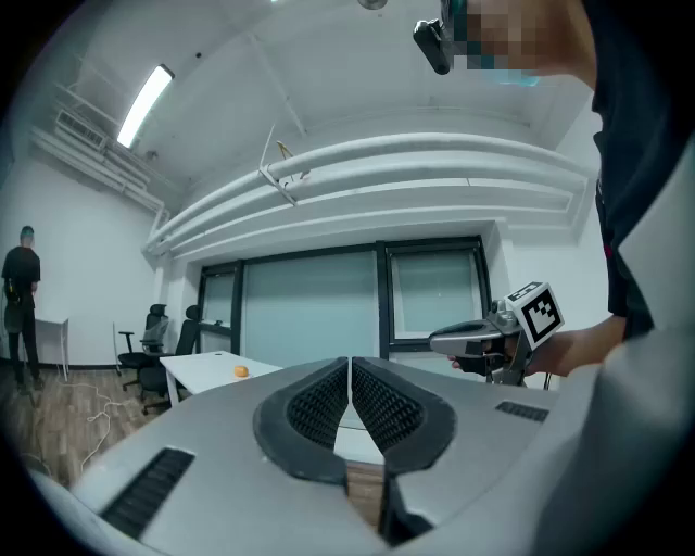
What's the camera depth reading for pixel (346, 304), in m? Leave out the unit.
1.51
which is nearer, pixel (371, 308) or pixel (412, 138)
pixel (412, 138)
Say whether pixel (292, 293) is located less than 3 m from the camera that shot this.
Yes.
the camera and pixel (402, 269) more than 0.62 m apart?
Yes.
please estimate depth for pixel (248, 178)
Report lengths in m. Leave out the unit.
0.93
Please report the distance between the lens and pixel (278, 163). Report lengths in m. Leave out the unit.
0.87
Compute the norm of the vector from pixel (292, 293) to pixel (248, 178). Report lengths in m. Leave out the unit.
1.14
Find the real distance, not the image one, between pixel (371, 308) and pixel (412, 138). Report lengths in m. Leave out the unit.
1.28
